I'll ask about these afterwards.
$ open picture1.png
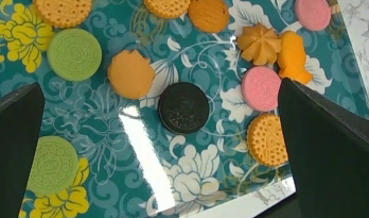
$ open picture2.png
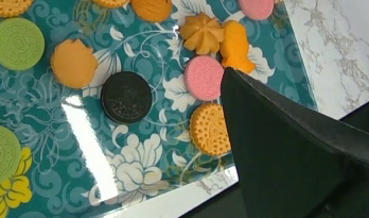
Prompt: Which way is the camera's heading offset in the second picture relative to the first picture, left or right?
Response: right

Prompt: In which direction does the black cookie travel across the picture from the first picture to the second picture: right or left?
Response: left

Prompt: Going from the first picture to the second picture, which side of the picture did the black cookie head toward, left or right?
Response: left

